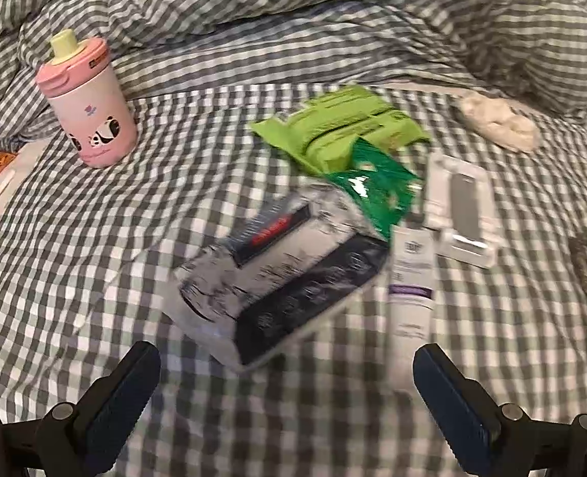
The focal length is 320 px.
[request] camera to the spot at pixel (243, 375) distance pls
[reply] 169 millimeters
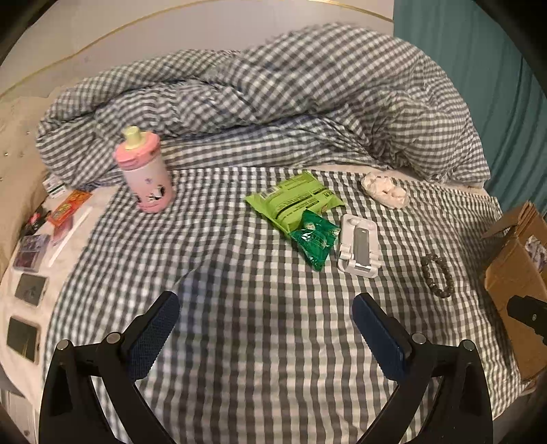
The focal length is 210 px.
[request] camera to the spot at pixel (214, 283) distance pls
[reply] 265 millimeters
